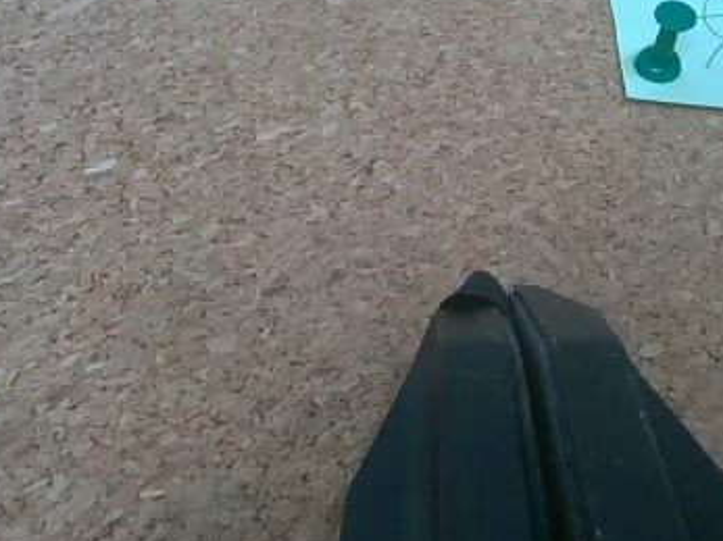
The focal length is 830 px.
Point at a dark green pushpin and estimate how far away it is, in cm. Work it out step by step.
Pixel: (655, 63)
Endpoints: (652, 80), (683, 2)
Apparent size = √((683 − 652)² + (80 − 2)²) = 84 px
True size ≈ 1.4 cm
Distance = focal length × true size ÷ apparent size = 830 × 1.4 ÷ 84 = 13.8 cm
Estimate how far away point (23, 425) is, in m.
0.095
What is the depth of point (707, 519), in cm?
6.5
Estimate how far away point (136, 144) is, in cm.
12.5
